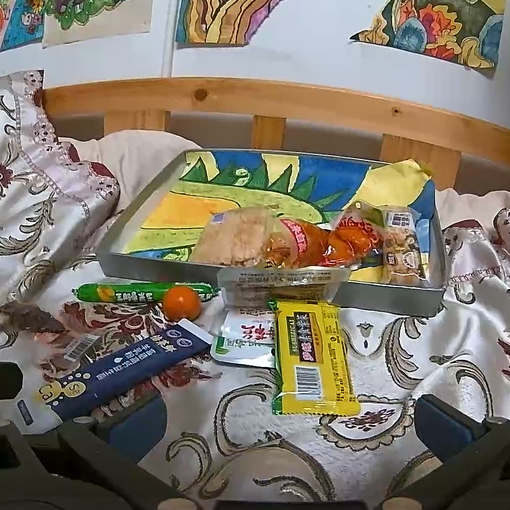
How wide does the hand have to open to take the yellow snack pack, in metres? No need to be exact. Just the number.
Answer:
0.05
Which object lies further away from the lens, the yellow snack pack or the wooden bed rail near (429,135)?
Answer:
wooden bed rail
